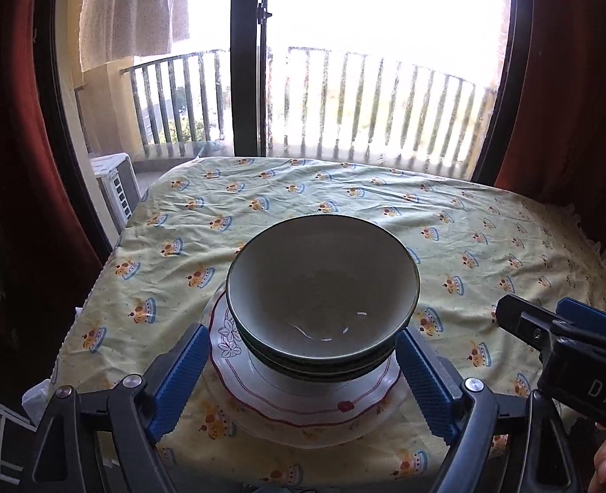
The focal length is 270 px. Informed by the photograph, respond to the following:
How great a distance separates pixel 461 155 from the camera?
746mm

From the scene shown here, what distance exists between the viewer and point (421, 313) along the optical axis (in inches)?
11.95

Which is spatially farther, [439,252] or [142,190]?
[142,190]

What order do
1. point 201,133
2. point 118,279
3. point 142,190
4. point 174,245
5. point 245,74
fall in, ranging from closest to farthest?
point 118,279 < point 174,245 < point 245,74 < point 142,190 < point 201,133

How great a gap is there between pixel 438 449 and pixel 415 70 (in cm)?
83.3

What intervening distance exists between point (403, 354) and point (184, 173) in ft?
1.798

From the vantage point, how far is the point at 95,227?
0.968 m

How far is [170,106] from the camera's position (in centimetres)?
191.9

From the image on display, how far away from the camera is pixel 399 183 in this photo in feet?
1.805

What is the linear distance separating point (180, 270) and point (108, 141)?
2.387 meters

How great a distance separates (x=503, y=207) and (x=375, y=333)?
2.053ft

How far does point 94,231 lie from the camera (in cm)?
97.9

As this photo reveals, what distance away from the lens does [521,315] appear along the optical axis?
0.092 m

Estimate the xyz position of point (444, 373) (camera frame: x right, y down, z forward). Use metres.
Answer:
(0.050, 0.045, 0.078)

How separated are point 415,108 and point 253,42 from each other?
490mm

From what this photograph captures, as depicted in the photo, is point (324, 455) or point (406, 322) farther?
point (324, 455)

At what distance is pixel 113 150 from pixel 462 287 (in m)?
2.677

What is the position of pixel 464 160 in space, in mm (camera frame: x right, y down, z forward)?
(544, -293, 757)

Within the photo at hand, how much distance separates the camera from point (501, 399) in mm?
61

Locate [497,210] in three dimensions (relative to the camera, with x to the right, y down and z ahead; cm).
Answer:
(47.0, -9.2, 52.1)

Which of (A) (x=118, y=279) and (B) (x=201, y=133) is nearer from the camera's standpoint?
(A) (x=118, y=279)

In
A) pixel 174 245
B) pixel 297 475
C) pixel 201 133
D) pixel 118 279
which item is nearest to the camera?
pixel 297 475

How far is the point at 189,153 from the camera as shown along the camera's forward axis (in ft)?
7.154
